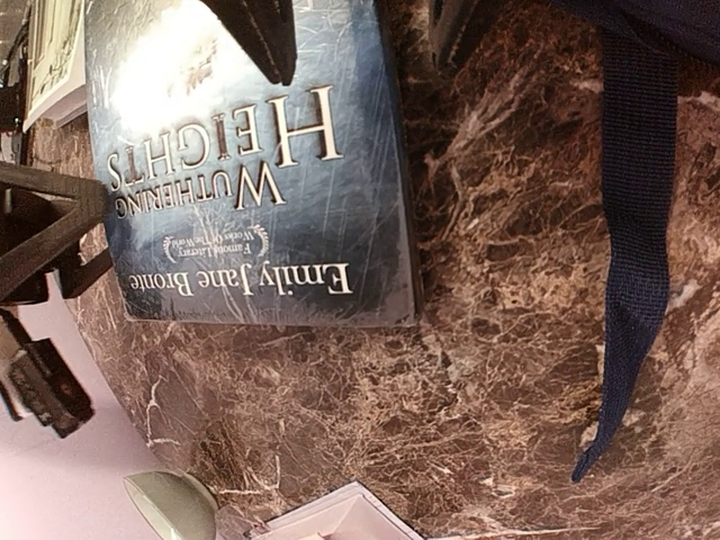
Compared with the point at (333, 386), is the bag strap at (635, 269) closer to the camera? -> Yes
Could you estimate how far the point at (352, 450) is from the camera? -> 7.5in
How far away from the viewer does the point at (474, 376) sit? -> 5.6in
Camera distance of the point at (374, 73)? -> 4.2in
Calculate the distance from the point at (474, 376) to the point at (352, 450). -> 3.5in
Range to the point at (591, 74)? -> 3.7in
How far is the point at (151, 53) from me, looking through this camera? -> 4.9in
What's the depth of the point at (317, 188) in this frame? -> 4.8in
